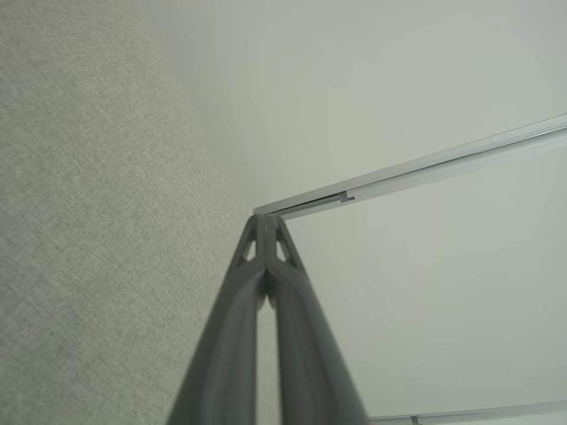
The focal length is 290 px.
(1) Depth reading at pixel [13, 308]? (in centimetres) Roughly is fine.
Solution: 12
(2) Depth reading at pixel [246, 180]? (in centimetres) Roughly is fine.
Solution: 76
(3) Depth reading at pixel [224, 312]? (in centimetres) Roughly is fine.
Solution: 7
(4) Depth reading at pixel [92, 116]? (in centimetres) Roughly is fine.
Solution: 20
(5) Depth reading at pixel [490, 251]? (in centimetres) Roughly is fine.
Solution: 80
(6) Depth reading at pixel [104, 268]? (in centimetres) Roughly is fine.
Solution: 17
(7) What distance separates pixel [522, 385] from pixel [92, 116]? (in centimetres) Roughly is fine.
Solution: 155
(8) Has pixel [522, 385] got more than 74 centimeters of space between it and the camera? Answer yes or no.
Solution: yes
